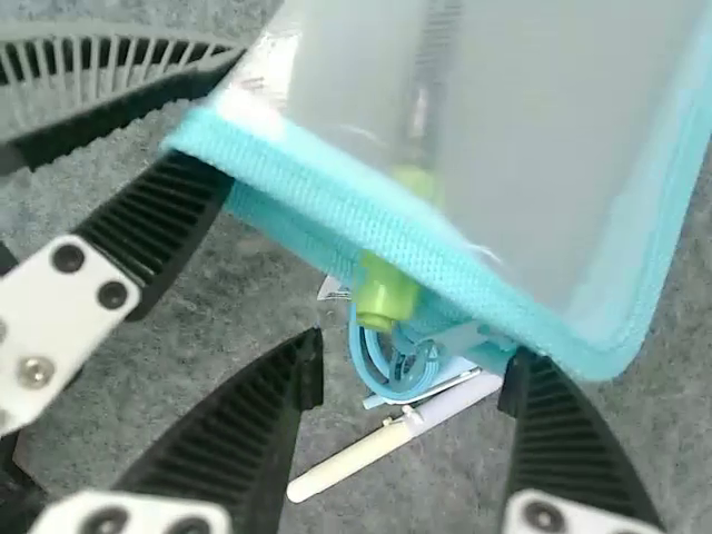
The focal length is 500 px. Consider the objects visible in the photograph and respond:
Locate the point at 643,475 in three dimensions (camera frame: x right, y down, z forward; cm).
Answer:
(14.9, 11.2, 27.1)

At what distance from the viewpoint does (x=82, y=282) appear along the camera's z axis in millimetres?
96

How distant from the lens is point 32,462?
25.6cm

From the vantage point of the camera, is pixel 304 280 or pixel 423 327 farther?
pixel 304 280

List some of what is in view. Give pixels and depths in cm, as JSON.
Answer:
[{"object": "table", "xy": [679, 422], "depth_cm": 26.3}, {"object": "white pen", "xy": [378, 447], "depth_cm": 25.3}]

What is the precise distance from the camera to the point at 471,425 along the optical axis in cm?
25.9

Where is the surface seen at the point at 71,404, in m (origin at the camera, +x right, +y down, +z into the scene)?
(-0.145, 0.067, 0.248)

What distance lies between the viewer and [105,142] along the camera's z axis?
0.218m

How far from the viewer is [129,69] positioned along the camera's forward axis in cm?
11.3

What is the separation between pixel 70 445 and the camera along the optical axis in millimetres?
254

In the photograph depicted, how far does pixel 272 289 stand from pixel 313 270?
0.022m

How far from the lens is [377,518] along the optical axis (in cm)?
27.1

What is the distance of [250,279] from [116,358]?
0.253 feet

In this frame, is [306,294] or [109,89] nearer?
[109,89]

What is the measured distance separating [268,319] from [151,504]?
16.7 cm

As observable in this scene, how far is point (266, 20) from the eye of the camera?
0.206 metres

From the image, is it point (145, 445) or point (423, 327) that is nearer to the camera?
point (423, 327)

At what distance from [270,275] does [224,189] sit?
0.114 meters
